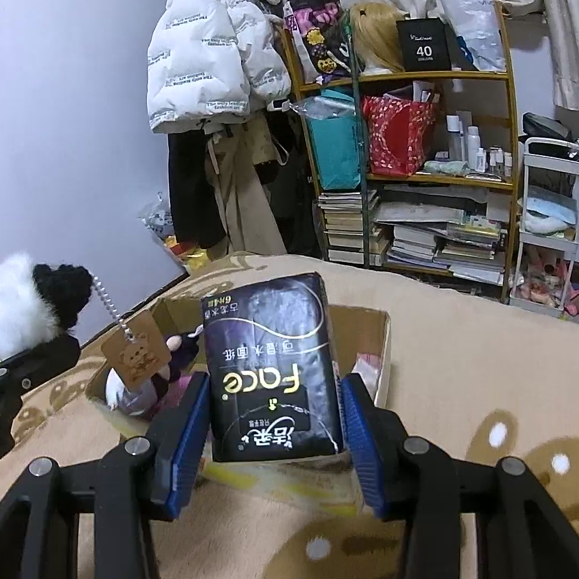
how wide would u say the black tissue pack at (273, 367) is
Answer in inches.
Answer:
Roughly 1.7 in
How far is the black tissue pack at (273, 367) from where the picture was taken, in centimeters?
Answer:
Roughly 11.1 cm
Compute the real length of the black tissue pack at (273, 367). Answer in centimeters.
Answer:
Roughly 6.2 cm
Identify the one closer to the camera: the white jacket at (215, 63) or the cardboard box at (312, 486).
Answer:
The cardboard box
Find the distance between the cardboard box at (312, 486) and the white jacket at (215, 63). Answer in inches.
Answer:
Roughly 38.2 in
